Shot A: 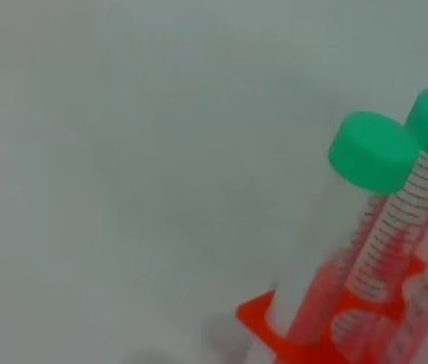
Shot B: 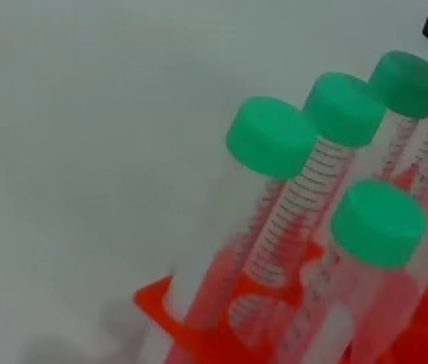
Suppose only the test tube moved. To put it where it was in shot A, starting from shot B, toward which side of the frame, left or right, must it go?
right
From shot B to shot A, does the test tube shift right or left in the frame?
right
